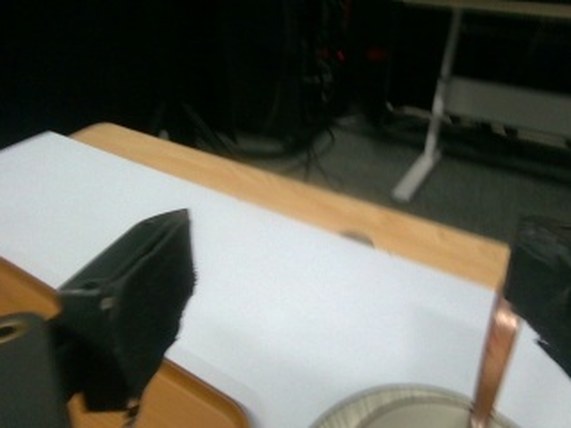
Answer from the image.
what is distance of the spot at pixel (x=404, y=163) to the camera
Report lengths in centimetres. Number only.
178.1
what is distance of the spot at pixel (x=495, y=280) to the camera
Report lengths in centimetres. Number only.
40.3
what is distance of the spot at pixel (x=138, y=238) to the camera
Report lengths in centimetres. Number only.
8.1
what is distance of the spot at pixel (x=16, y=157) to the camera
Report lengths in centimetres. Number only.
60.4
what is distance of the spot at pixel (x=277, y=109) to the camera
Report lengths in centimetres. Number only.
163.1
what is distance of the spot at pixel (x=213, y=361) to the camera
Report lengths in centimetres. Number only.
32.0
